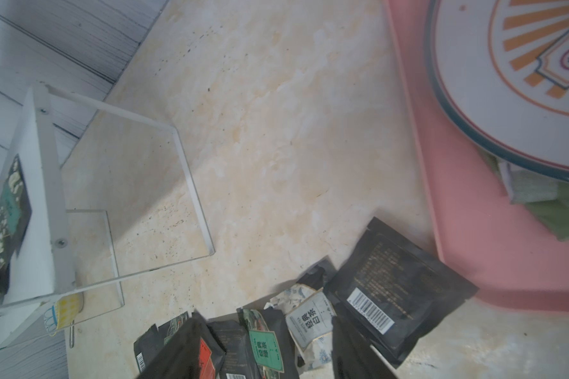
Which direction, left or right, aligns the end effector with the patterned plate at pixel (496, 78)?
Right.
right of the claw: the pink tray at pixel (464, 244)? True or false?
True.
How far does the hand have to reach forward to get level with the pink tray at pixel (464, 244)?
Approx. 0.062 meters.
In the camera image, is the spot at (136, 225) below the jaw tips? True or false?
False.
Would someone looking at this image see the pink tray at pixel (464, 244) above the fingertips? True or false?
True.
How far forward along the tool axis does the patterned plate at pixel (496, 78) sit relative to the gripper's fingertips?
Approx. 0.091 meters.
